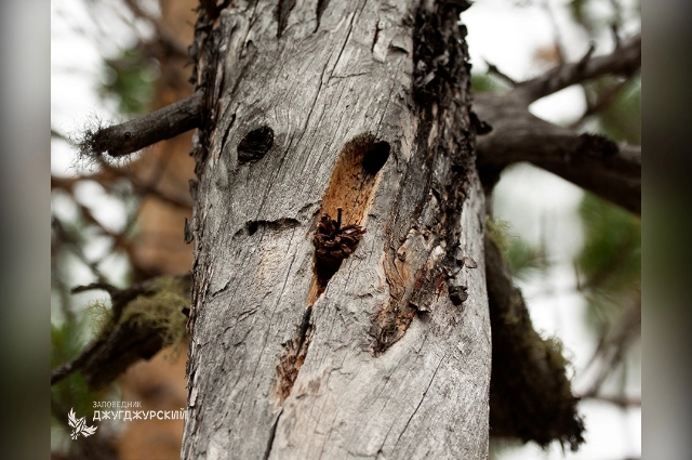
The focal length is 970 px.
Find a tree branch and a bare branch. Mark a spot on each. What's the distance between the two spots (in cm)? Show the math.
Tree branch: at (526, 369), depth ~ 88.1 cm
Bare branch: at (557, 150), depth ~ 90.0 cm
Difference across the image ~ 20.3 cm
Depth difference = 90.0 - 88.1 = 1.9 cm
Total distance = sqrt(difference across the image**2 + depth difference**2) = sqrt(20.3**2 + 1.9**2) = 20.4 cm
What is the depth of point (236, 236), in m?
0.65
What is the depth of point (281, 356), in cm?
60.7
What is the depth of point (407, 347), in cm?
61.5
